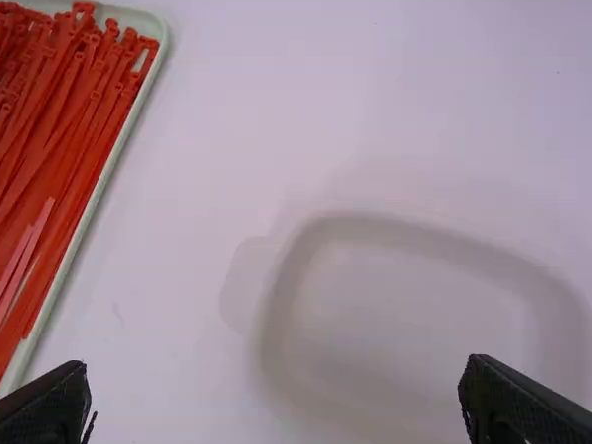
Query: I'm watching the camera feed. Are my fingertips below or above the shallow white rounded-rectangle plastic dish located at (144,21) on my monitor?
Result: below
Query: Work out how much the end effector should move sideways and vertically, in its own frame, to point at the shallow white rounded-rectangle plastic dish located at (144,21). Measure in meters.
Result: left 0.120 / up 0.096
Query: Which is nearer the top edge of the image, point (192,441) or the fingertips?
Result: the fingertips
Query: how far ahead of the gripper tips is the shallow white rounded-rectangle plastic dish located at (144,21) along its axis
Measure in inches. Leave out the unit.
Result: 13.0
